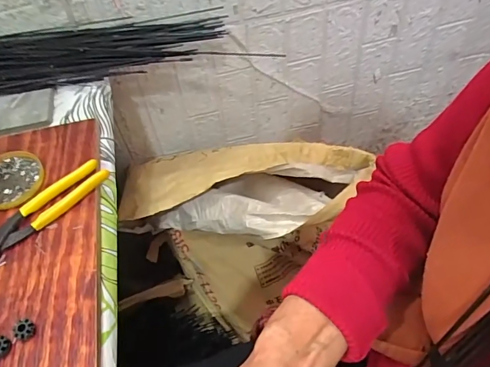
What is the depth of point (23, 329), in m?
0.383
